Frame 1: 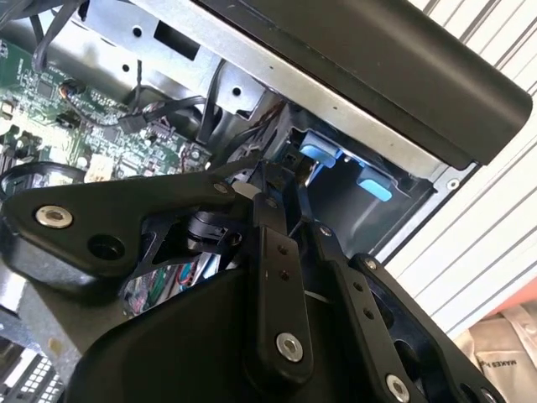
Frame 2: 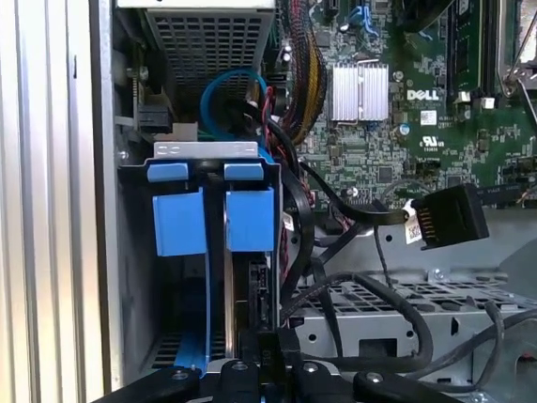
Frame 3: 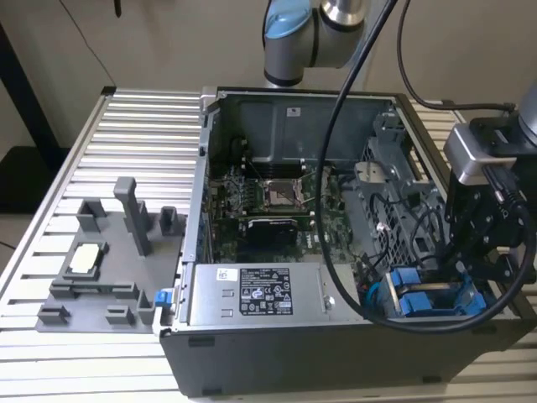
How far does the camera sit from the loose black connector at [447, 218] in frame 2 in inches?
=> I'd say 3.6 inches.
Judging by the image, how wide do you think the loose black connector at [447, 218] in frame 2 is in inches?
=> Approximately 0.6 inches.
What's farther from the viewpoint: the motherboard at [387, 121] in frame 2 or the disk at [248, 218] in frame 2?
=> My answer is the motherboard.
